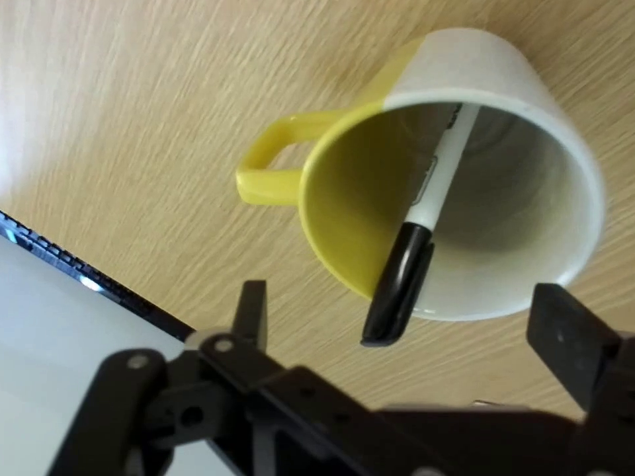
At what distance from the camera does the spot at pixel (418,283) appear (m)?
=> Approximately 0.180 m
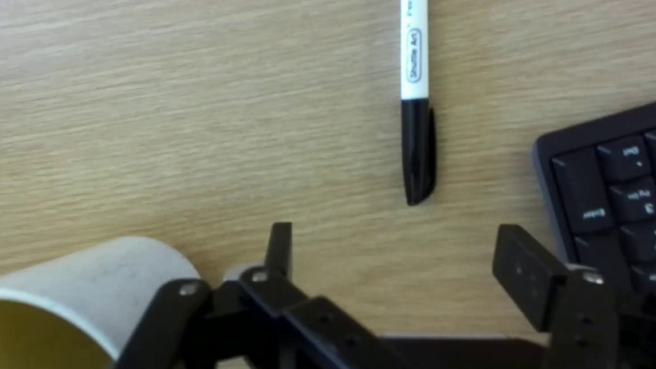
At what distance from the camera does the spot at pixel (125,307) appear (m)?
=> Approximately 0.158 m
